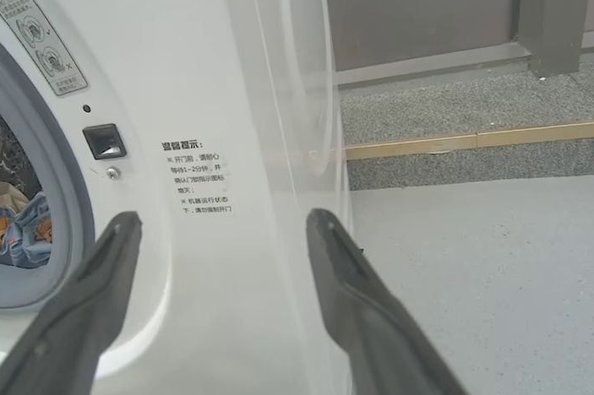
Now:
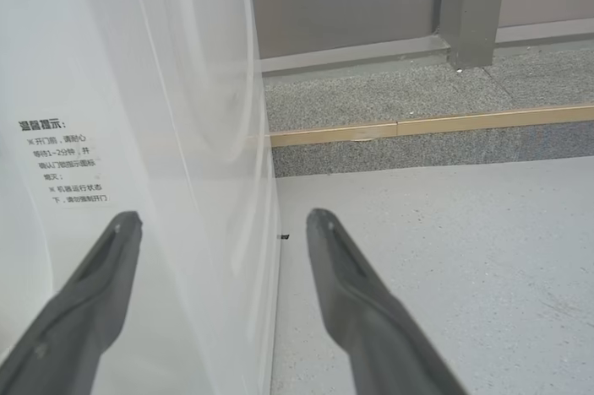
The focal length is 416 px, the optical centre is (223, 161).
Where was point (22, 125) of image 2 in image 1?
[164, 145]
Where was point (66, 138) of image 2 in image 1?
[201, 157]
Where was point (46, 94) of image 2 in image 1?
[188, 118]
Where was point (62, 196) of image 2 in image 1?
[192, 207]
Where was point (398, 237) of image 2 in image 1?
[482, 253]
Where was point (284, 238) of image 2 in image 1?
hidden
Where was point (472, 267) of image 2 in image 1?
[566, 285]
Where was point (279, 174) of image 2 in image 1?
[352, 187]
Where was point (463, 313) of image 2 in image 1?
[558, 334]
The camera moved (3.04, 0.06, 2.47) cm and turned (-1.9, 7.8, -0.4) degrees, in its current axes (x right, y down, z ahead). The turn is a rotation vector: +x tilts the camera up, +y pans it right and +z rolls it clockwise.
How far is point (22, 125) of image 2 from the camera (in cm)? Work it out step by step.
In image 1: (164, 145)
Lens distortion: small
Without the rotation = (164, 145) rotated by (1.9, -7.8, 0.4) degrees = (105, 130)
Disparity in x = 105 - 22 = 83 px
Pixels from centre = 105 - 223 = -118 px
Depth = (focal length × move right - pixels from centre × move ahead) / disparity = (416 × 3.04 - (-118) × 2.47) / 83 = (1264.64 - (-291.46)) / 83 = 1556.1 / 83 = 18.7 cm
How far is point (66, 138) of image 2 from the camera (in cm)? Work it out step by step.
In image 1: (201, 157)
Lens distortion: small
Without the rotation = (201, 157) rotated by (1.9, -7.8, 0.4) degrees = (143, 143)
Disparity in x = 143 - 66 = 77 px
Pixels from centre = 143 - 223 = -80 px
Depth = (focal length × move right - pixels from centre × move ahead) / disparity = (416 × 3.04 - (-80) × 2.47) / 77 = (1264.64 - (-197.6)) / 77 = 1462.24 / 77 = 19.0 cm
